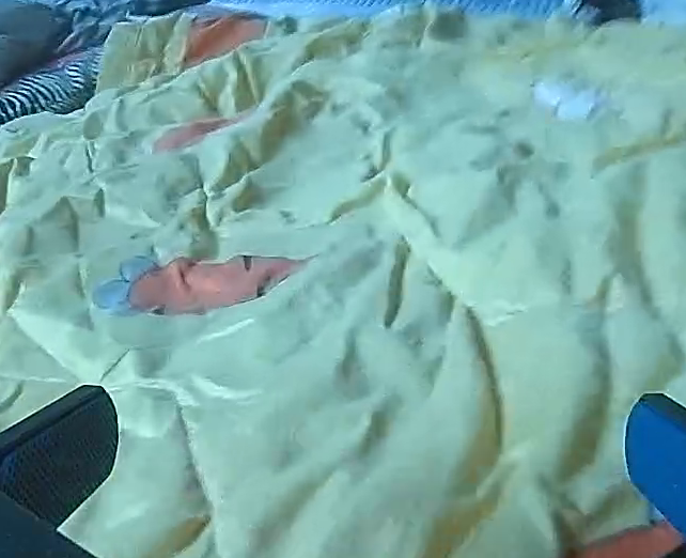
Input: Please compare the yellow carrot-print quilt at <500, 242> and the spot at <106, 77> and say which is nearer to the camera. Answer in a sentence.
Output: Weighing the yellow carrot-print quilt at <500, 242> against the spot at <106, 77> for camera distance, the nearer is the yellow carrot-print quilt at <500, 242>.
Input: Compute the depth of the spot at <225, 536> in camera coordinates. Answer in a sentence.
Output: Seen from the camera, the spot at <225, 536> lies at a depth of 210 mm.
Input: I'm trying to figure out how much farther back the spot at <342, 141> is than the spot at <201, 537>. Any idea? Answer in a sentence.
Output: Relative to the camera, the spot at <342, 141> is deeper than the spot at <201, 537> by 253 mm.
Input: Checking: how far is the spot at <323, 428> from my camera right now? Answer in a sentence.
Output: The spot at <323, 428> appears at a camera distance of 245 mm.
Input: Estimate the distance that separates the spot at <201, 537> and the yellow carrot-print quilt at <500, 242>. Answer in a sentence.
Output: The 3D distance between the spot at <201, 537> and the yellow carrot-print quilt at <500, 242> comes to 182 mm.
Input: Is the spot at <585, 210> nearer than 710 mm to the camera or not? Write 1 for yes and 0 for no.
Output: 1
